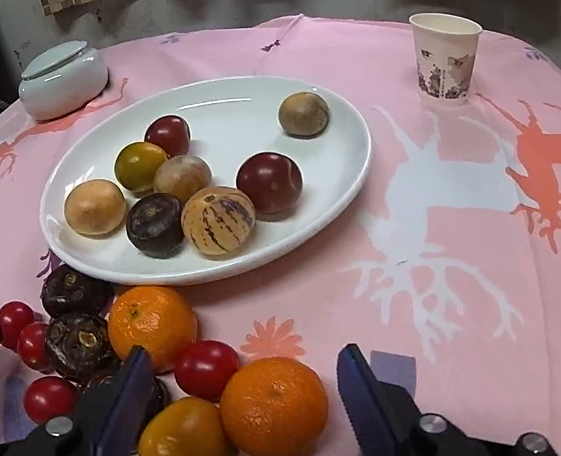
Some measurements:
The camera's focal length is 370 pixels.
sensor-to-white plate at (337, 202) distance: 20.3 centimetres.
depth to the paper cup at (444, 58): 29.8 centimetres.
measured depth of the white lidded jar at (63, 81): 41.2 centimetres.
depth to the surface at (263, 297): 20.6 centimetres.
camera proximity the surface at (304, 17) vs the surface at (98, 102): The surface at (98, 102).
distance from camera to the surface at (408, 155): 28.1 centimetres.
